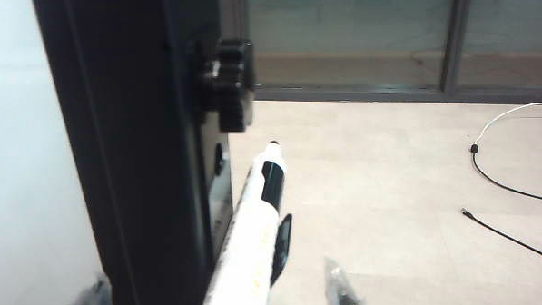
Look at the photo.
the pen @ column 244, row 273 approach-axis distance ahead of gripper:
6 mm
